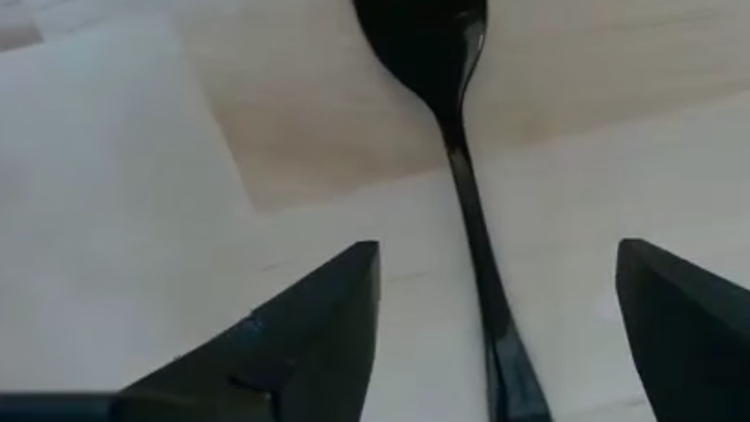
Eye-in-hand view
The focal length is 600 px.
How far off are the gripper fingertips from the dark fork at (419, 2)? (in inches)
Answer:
2.0 in
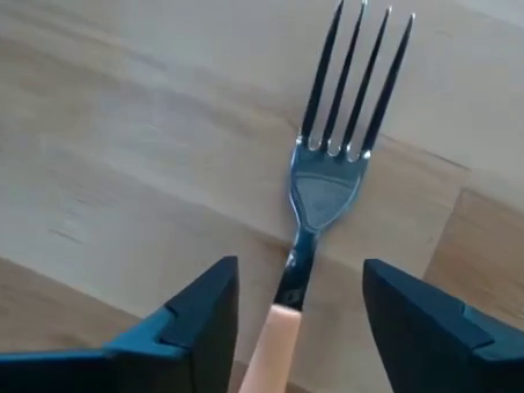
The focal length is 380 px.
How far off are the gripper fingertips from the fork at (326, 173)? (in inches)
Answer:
1.3 in
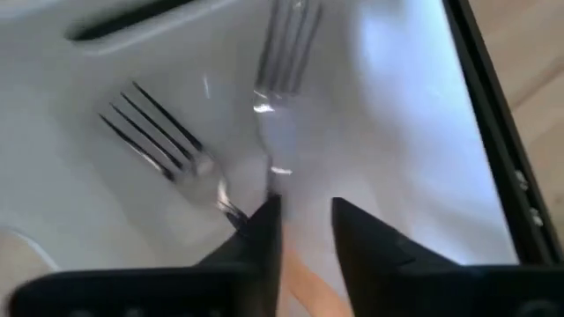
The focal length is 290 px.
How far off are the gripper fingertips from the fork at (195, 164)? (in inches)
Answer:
2.5 in
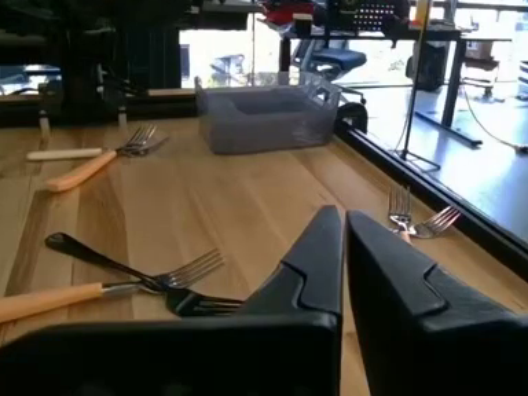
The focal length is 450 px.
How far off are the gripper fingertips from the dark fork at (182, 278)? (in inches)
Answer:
11.4 in
